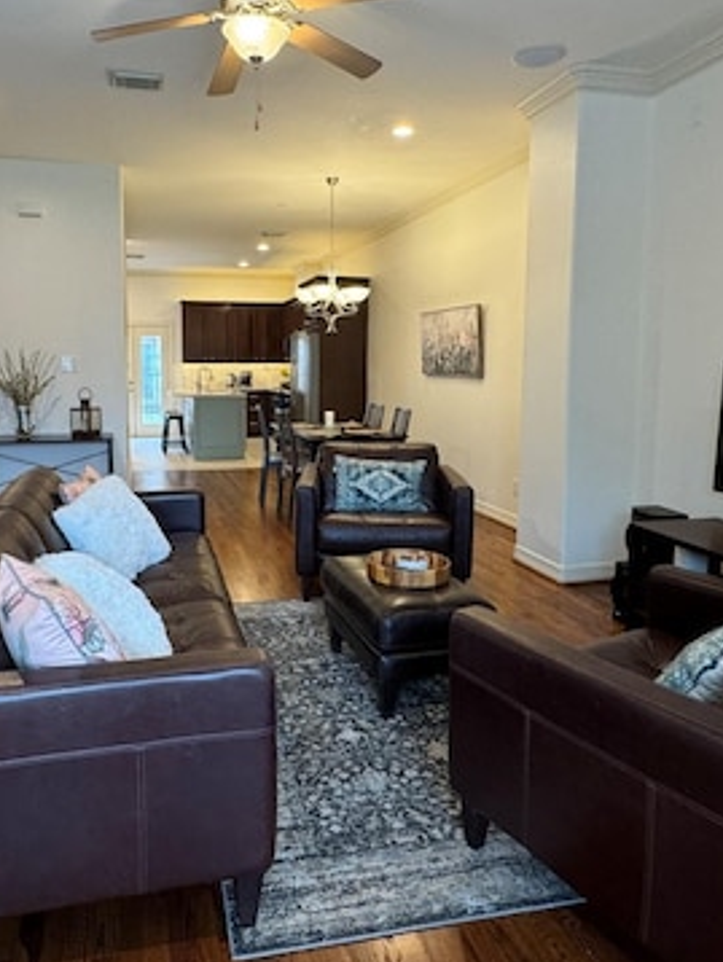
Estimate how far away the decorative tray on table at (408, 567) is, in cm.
284.6
